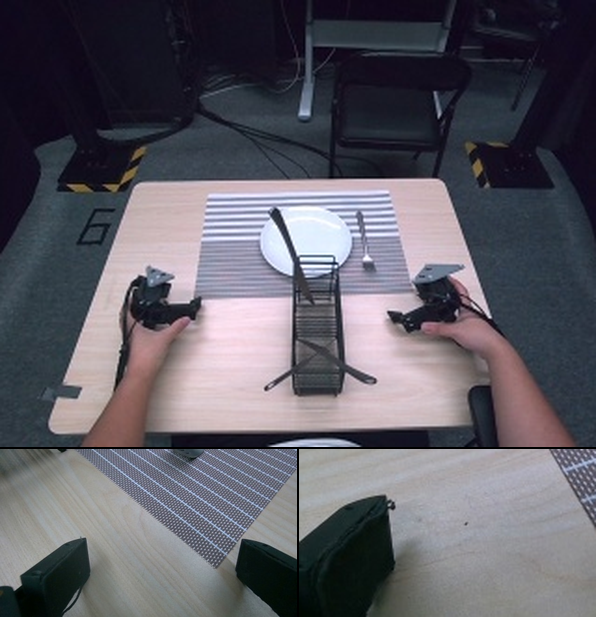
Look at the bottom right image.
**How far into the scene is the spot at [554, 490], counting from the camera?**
about 10.6 cm

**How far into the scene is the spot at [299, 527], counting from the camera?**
about 11.3 cm

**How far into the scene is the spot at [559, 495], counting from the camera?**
about 10.5 cm

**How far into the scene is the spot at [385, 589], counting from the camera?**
about 10.2 cm

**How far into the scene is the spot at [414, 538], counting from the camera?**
about 10.6 cm

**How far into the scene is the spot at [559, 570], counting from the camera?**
about 9.6 cm

